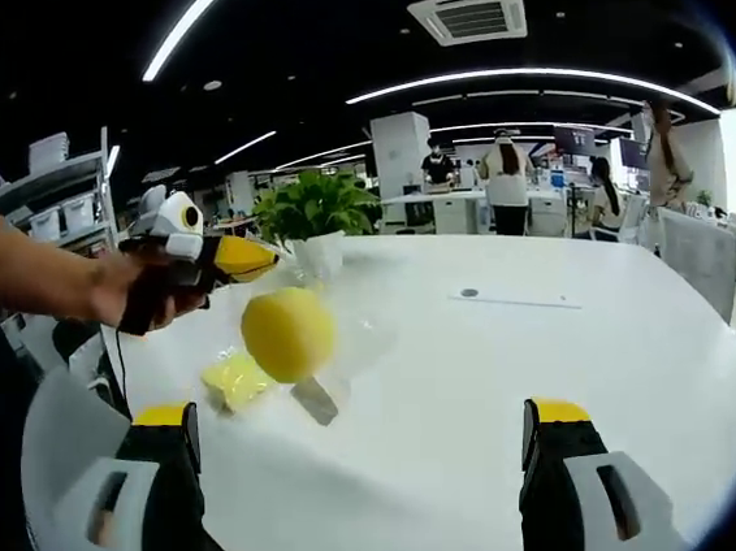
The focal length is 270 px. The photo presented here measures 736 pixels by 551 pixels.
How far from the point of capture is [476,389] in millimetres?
306

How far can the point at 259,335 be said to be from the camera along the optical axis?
0.583ft

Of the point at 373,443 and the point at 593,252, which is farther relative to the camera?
the point at 593,252

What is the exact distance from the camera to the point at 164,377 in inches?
15.45

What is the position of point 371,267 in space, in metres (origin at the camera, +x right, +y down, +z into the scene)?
(0.010, -0.026, 0.843)

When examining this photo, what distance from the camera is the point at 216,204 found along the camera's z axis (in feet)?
19.040

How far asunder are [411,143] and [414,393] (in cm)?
590.9

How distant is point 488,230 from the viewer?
3.318m

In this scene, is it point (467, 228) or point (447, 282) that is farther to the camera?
point (467, 228)

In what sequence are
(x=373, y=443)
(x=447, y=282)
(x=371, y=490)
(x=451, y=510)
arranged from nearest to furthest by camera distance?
1. (x=451, y=510)
2. (x=371, y=490)
3. (x=373, y=443)
4. (x=447, y=282)

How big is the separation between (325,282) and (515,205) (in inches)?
87.89

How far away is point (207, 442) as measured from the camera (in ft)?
0.842

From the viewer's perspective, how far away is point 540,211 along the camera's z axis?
2.528m

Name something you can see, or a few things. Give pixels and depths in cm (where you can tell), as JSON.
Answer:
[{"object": "crinkled clear plastic bag", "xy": [346, 329]}, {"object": "small round dark inset", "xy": [468, 293], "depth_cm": 56.8}, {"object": "white pot", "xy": [321, 254], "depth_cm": 78.5}, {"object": "glossy white round-edged table", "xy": [567, 369], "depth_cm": 28.8}]

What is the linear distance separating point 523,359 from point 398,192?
19.072 ft

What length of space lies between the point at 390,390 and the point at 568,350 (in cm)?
28.0

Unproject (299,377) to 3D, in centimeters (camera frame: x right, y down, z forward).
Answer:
(-4.7, 7.1, 17.7)

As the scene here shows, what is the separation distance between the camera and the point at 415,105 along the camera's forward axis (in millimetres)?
5021
